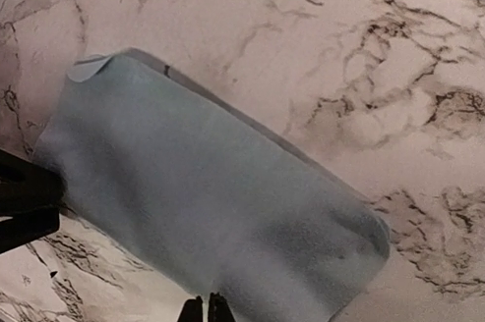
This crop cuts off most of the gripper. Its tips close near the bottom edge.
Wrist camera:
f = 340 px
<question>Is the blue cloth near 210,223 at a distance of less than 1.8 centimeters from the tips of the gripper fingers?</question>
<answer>No</answer>
